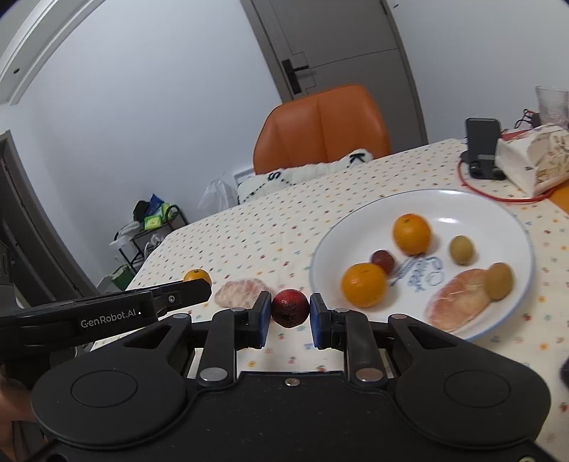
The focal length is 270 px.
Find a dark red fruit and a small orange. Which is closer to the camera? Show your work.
Dark red fruit: at (289, 308), depth ≈ 12.9 cm
Small orange: at (364, 281), depth ≈ 21.1 cm
Compare the depths: 12.9 < 21.1
Closer to the camera: dark red fruit
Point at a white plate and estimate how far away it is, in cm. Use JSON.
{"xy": [498, 236], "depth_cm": 20.0}
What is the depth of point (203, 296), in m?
0.172
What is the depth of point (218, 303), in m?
0.306
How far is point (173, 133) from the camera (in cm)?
165.5
